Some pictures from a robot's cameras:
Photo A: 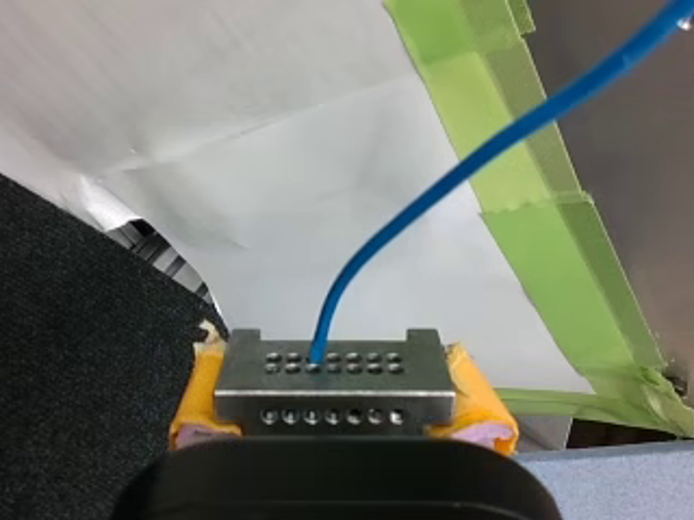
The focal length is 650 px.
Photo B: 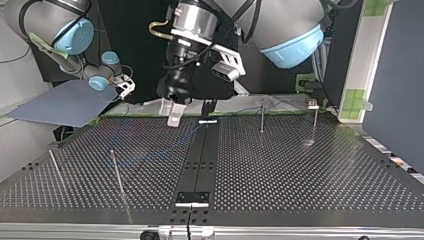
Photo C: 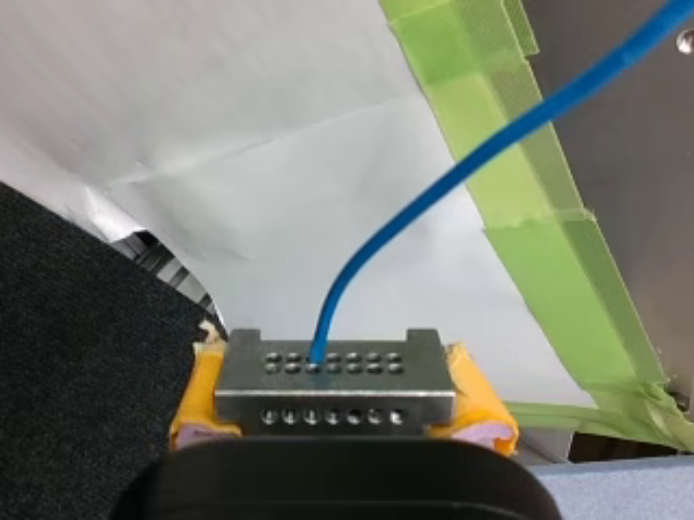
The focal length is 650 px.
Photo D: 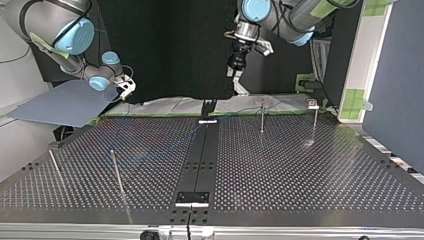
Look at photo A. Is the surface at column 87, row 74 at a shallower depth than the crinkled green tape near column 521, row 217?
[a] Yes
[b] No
[b]
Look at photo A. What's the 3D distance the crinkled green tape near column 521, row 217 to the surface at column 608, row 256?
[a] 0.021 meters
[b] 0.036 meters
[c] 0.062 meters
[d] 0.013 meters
[b]
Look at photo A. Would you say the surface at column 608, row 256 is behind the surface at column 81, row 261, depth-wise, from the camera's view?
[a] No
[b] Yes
[a]
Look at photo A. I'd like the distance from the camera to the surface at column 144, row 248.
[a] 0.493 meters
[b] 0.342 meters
[a]
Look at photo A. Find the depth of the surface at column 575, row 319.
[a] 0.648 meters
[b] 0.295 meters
[b]
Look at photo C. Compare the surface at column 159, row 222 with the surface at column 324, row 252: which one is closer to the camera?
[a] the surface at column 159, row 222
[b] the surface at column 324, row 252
[b]
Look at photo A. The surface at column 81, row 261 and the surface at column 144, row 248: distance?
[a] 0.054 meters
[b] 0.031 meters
[a]
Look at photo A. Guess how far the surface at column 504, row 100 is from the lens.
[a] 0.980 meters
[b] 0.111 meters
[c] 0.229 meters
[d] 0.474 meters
[c]
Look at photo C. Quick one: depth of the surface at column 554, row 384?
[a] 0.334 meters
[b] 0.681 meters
[a]
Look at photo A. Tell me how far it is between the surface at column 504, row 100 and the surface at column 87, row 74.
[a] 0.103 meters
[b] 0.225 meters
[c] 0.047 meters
[b]
